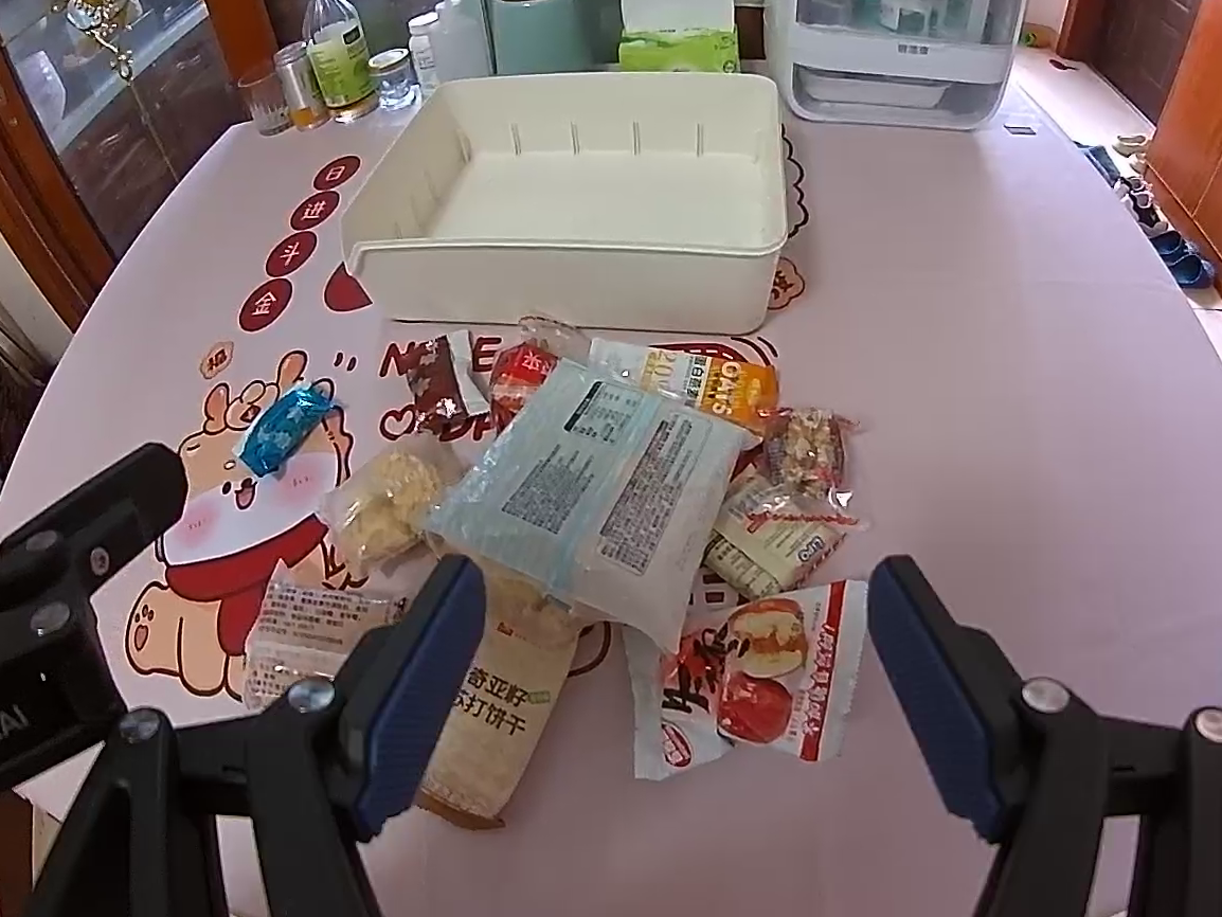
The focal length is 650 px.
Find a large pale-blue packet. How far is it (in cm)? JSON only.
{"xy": [600, 500], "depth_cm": 30.9}
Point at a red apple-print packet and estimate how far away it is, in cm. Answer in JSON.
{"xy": [760, 679], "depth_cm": 26.9}
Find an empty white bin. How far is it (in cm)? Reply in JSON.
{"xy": [576, 203], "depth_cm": 54.6}
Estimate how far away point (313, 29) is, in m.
0.595
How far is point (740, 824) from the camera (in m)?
0.265
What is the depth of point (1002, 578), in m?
0.336
